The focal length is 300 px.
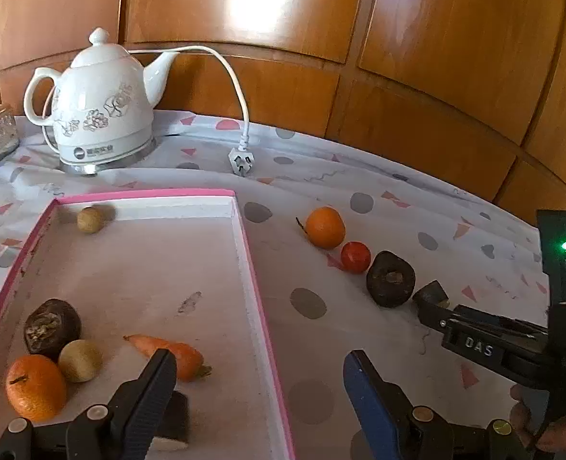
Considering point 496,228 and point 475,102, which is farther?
point 496,228

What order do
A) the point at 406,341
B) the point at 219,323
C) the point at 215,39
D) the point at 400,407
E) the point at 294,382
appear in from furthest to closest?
the point at 215,39, the point at 406,341, the point at 219,323, the point at 294,382, the point at 400,407

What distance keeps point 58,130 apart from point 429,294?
1.523ft

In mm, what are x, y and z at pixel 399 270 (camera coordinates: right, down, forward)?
(104, 34, 248)

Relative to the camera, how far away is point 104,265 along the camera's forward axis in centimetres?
20.7

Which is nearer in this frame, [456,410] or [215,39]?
[456,410]

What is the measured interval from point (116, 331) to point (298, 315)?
0.131 meters

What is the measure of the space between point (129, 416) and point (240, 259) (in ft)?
0.575

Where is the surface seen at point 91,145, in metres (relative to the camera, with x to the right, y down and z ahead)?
(-0.236, -0.117, 0.306)

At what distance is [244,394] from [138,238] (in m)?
0.164

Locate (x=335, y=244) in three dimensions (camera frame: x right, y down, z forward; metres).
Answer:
(0.049, 0.014, 0.277)

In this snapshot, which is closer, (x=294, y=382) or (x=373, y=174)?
(x=294, y=382)

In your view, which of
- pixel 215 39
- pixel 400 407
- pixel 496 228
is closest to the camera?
pixel 400 407

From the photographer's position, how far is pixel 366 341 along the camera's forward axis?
0.682ft

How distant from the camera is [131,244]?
0.761ft

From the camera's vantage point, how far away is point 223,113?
18.28 inches

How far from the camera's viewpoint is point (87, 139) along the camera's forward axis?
0.299 metres

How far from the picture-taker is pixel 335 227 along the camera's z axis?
0.272 m

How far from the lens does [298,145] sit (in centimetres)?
45.7

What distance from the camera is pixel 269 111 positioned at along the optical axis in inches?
18.17

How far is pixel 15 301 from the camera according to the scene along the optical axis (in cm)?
14.5

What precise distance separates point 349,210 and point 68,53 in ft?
1.899

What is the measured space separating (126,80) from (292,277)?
12.19 inches
